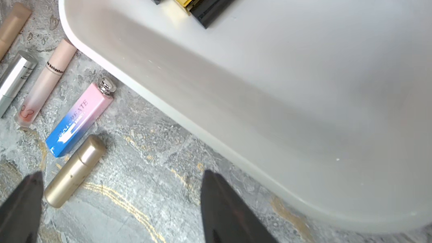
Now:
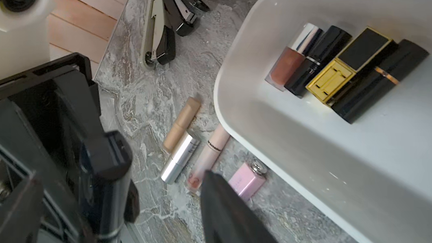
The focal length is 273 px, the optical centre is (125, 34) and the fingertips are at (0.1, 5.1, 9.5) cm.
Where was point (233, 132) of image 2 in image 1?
[84, 46]
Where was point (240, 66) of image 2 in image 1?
out of view
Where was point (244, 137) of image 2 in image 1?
[96, 52]
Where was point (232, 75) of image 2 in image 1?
out of view
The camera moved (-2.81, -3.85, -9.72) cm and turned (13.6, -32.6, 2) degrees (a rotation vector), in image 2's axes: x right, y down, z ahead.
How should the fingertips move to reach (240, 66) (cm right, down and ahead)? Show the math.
Same point in image 1: out of view, so can't triangulate
Estimated depth ≈ 31.7 cm
Right of the camera ≈ 13.4 cm
Down from the camera ≈ 3.5 cm
From the fingertips = (right, down, depth) - fingertips = (13.4, 3.5, 31.7) - (0.1, 5.1, 9.5) = (13.3, -1.6, 22.2) cm
Between the fingers? no
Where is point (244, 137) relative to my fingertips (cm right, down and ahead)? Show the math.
Same point in image 1: (96, 52)
Lens distortion: small
Without the rotation = (96, 52) rotated by (-13.6, 32.6, -2) degrees = (267, 126)
Disparity in x = 267 - 244 = 23 px
Pixels from centre = 267 - 125 = 142 px
Depth = (focal length × move right - pixels from centre × move ahead) / disparity = (273 × (-2.81) - 142 × (-9.72)) / 23 = (-767.13 - (-1380.24)) / 23 = 613.11 / 23 = 26.7 cm
Right of the camera ≈ 11.7 cm
Down from the camera ≈ 9.4 cm
From the fingertips = (right, down, depth) - fingertips = (11.7, 9.4, 26.7) - (0.1, 5.1, 9.5) = (11.6, 4.3, 17.2) cm
Between the fingers? no
